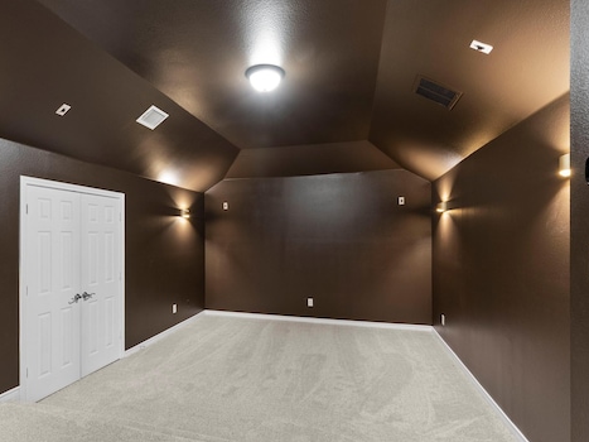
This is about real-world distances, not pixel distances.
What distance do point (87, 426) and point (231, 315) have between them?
404cm

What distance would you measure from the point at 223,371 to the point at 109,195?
8.37ft

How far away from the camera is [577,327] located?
49.1 inches

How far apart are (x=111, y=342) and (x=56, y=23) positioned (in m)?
3.34

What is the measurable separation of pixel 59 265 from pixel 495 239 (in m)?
4.17

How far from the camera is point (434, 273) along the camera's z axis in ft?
16.9

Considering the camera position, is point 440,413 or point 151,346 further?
point 151,346

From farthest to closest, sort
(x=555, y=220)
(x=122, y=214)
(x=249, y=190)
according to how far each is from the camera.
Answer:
1. (x=249, y=190)
2. (x=122, y=214)
3. (x=555, y=220)

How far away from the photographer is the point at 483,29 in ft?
6.59

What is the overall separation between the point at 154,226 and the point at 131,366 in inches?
78.8

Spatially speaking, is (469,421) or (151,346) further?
(151,346)

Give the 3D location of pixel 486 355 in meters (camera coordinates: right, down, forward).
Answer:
(1.76, 1.27, 3.09)

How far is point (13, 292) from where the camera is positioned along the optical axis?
8.19 ft

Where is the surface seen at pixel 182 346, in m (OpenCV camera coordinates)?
(-1.61, 1.79, 4.19)

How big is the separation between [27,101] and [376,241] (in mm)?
4913

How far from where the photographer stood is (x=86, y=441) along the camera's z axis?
169 centimetres

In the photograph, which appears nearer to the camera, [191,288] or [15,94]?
[15,94]

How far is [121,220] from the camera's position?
389cm

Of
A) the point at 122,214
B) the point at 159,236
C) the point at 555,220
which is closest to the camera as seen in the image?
the point at 555,220

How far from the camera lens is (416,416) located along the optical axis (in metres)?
2.71

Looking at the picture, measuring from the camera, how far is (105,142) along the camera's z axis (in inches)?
130

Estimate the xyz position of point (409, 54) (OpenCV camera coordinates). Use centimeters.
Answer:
(82, -122, 253)

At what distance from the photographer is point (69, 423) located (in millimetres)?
1835
